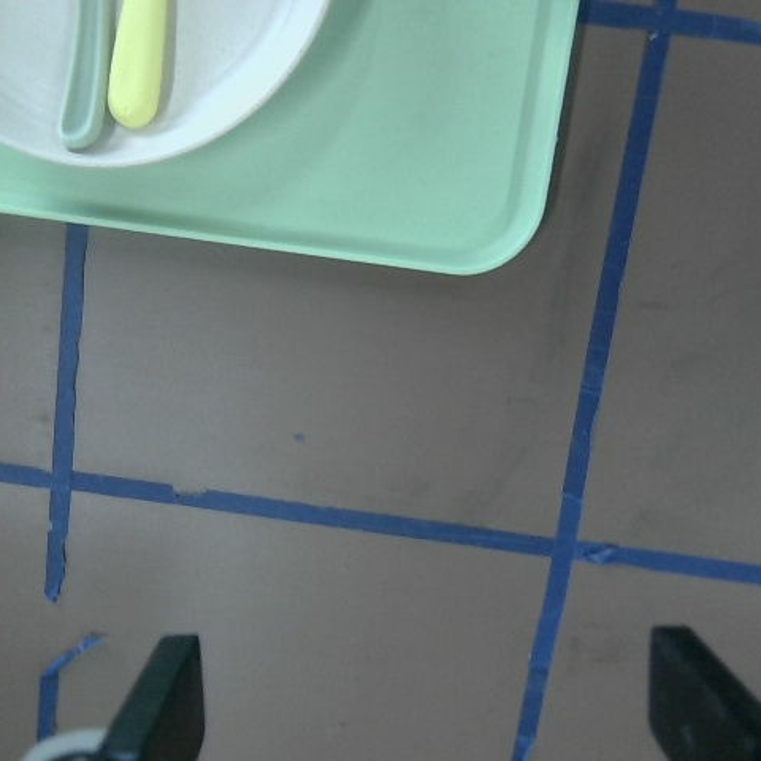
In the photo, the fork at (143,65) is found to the left of the gripper.
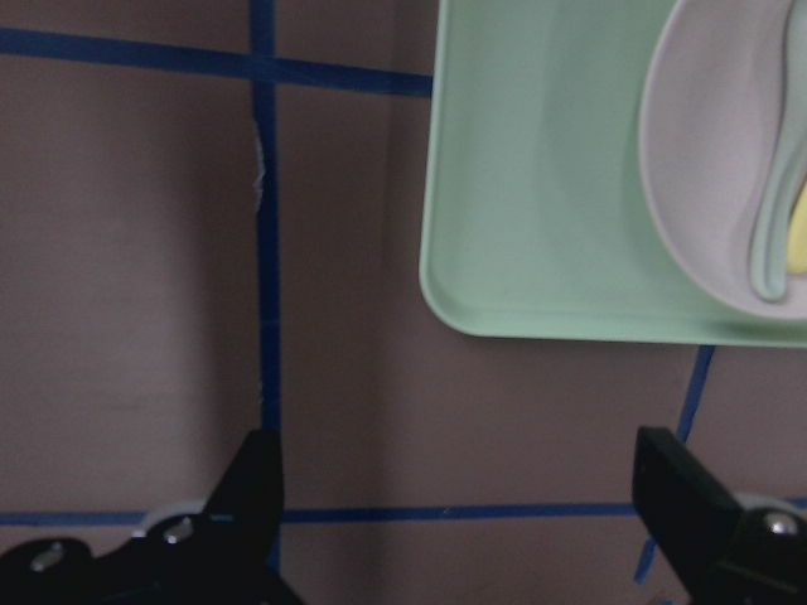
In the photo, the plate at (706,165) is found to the right of the gripper.
